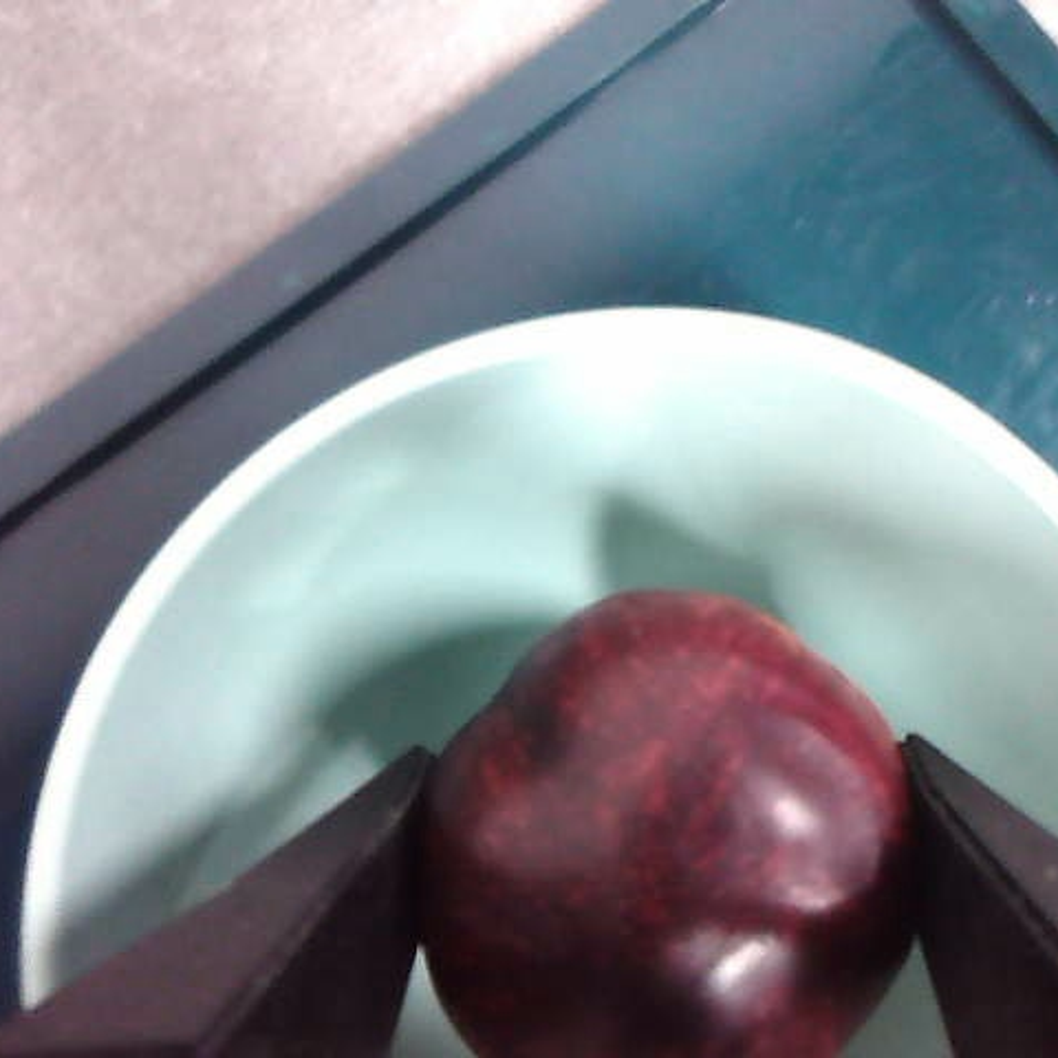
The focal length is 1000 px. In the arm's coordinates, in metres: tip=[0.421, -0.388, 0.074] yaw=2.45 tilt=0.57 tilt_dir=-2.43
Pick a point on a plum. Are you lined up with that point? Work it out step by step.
Plum: at (675, 827)
Spot straight below the gripper: (679, 771)
Gap right in the picture ~ -0.003 m
Gap up in the picture ~ -0.005 m
Picture right, in the arm's axes = (cos(yaw), sin(yaw)) = (cos(2.45), sin(2.45)) = (-0.770, 0.638)
Picture up, in the arm's axes = (-sin(yaw), cos(yaw)) = (-0.638, -0.770)
Move = gap right * picture right + gap up * picture up = -0.003 * (-0.770, 0.638) + (-0.005) * (-0.638, -0.770) = (0.005, 0.002) m
New position = tip + move = (0.421, -0.388) + (0.005, 0.002) = (0.426, -0.386) m
Length of the move = sqrt(0.005**2 + 0.002**2) = 0.005 m
Lined up (within 0.02 m)? 0.005 < 0.02, so yes
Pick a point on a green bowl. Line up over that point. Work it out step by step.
Green bowl: at (236, 594)
Spot straight below the gripper: (679, 771)
Gap right in the picture ~ -0.051 m
Gap up in the picture ~ 0.020 m
Picture right, in the arm's axes = (cos(yaw), sin(yaw)) = (cos(2.45), sin(2.45)) = (-0.770, 0.638)
Picture up, in the arm's axes = (-sin(yaw), cos(yaw)) = (-0.638, -0.770)
Move = gap right * picture right + gap up * picture up = -0.051 * (-0.770, 0.638) + 0.020 * (-0.638, -0.770) = (0.027, -0.048) m
New position = tip + move = (0.421, -0.388) + (0.027, -0.048) = (0.448, -0.436) m
Length of the move = sqrt(0.027**2 + (-0.048)**2) = 0.055 m
Lined up already (within 0.02 m)? 0.055 >= 0.02, so no
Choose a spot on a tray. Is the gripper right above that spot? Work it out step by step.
Tray: at (1006, 245)
Spot straight below the gripper: (679, 771)
Gap right in the picture ~ 0.063 m
Gap up in the picture ~ 0.089 m
Picture right, in the arm's axes = (cos(yaw), sin(yaw)) = (cos(2.45), sin(2.45)) = (-0.770, 0.638)
Picture up, in the arm's axes = (-sin(yaw), cos(yaw)) = (-0.638, -0.770)
Move = gap right * picture right + gap up * picture up = 0.063 * (-0.770, 0.638) + 0.089 * (-0.638, -0.770) = (-0.105, -0.028) m
New position = tip + move = (0.421, -0.388) + (-0.105, -0.028) = (0.316, -0.416) m
Length of the move = sqrt((-0.105)**2 + (-0.028)**2) = 0.109 m
Lined up (within 0.02 m)? 0.109 >= 0.02, so no
